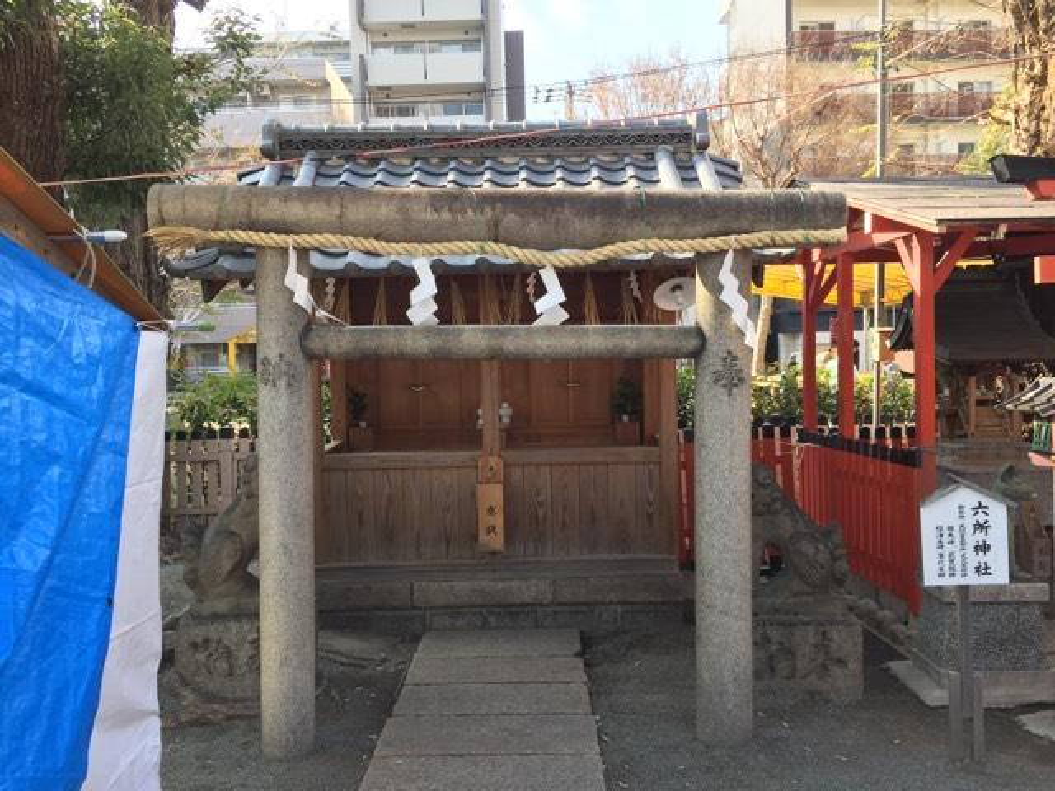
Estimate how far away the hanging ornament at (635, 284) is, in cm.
764.8
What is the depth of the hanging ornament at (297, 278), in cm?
477.3
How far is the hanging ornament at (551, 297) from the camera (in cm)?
484.0
